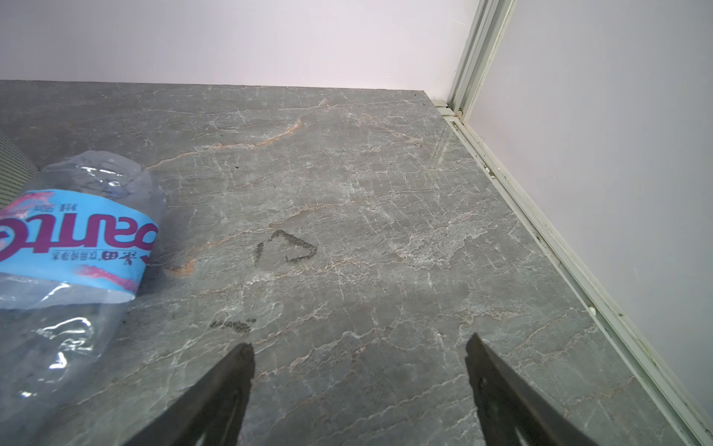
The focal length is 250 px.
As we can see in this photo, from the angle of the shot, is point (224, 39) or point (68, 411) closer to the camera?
point (68, 411)

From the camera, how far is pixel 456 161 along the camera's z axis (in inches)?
12.33

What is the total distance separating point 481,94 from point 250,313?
17.81 inches

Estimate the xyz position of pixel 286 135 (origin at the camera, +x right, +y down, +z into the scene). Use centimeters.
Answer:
(-9.3, -9.4, 31.4)

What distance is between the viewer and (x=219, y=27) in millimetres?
341

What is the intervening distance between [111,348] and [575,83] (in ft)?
1.51

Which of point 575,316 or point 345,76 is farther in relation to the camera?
point 345,76

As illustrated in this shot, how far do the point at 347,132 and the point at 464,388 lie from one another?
11.00 inches

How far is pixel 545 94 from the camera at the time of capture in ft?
1.02

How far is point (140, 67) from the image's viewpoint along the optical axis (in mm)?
353

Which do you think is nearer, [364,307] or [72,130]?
[364,307]

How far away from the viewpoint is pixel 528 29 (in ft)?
1.08

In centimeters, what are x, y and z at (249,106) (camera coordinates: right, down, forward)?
(-15.4, -14.1, 34.8)

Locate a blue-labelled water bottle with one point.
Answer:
(73, 239)

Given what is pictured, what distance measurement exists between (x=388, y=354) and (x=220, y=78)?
0.42 metres

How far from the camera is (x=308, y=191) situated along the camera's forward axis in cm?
25.4

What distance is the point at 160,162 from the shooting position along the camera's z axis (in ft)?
0.85

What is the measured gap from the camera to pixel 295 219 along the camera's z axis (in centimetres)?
22.9
